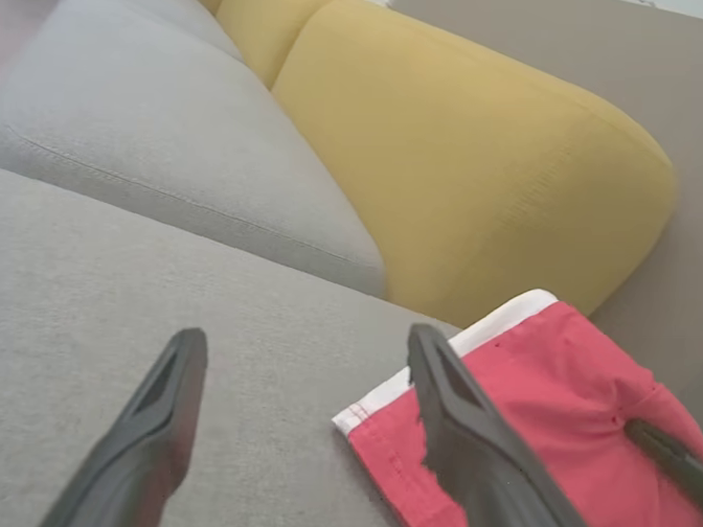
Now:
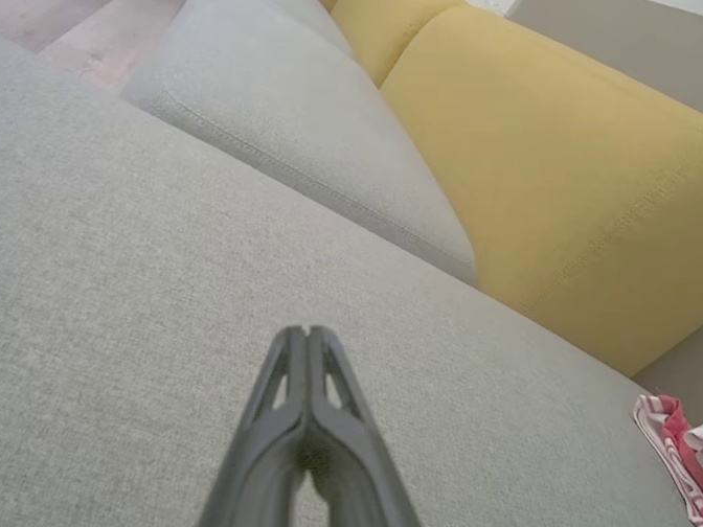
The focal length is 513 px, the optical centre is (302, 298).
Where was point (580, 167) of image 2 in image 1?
[472, 155]
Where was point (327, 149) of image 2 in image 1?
[207, 167]
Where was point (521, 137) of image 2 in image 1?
[412, 129]
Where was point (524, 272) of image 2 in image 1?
[432, 268]
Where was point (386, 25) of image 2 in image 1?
[271, 24]
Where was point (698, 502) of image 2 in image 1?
hidden
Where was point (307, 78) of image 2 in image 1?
[182, 90]
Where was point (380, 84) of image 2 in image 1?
[271, 86]
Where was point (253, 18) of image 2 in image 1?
[120, 29]
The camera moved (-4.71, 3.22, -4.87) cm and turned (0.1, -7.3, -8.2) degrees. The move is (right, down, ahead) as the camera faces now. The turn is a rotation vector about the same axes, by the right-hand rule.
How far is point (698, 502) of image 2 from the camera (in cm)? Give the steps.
Match in image 1: hidden, so can't triangulate
Depth by eye: about 41.9 cm
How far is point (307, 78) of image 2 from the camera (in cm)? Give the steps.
Match in image 1: (182, 90)
Lens distortion: small
Corrected for the turn = (182, 90) rotated by (-0.1, 7.3, 8.2) degrees = (279, 85)
Parallax in x = 279 - 307 = -28 px
Pixels from centre = 279 - 302 = -23 px
Depth = (focal length * move right - pixels from centre * move ahead) / parallax = (513 * (-4.71) - (-23) * (-4.87)) / (-28) = (-2416.23 - 112.01) / (-28) = -2528.24 / (-28) = 90.3 cm
